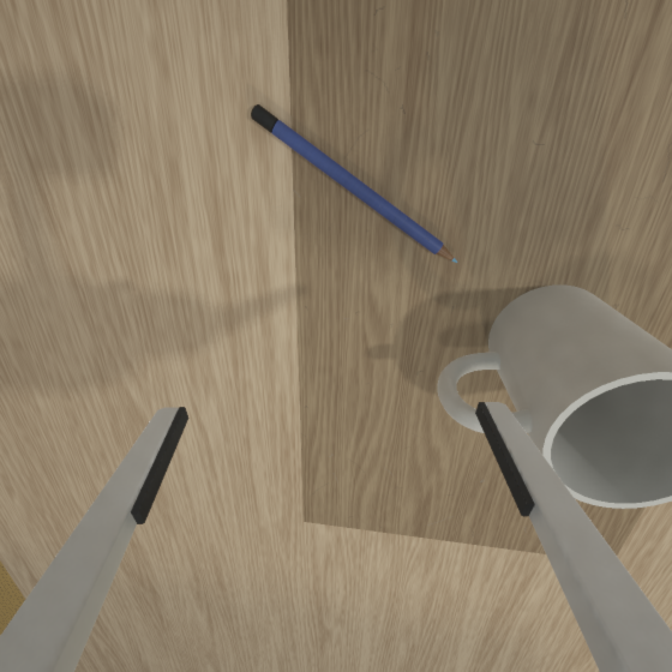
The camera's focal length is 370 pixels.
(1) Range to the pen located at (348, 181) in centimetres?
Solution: 19.3 centimetres
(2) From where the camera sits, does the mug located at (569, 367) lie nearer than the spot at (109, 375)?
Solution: yes
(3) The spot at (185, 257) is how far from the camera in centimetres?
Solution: 23.3 centimetres
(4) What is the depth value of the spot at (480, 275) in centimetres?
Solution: 21.4 centimetres
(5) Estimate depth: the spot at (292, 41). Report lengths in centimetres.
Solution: 17.6 centimetres
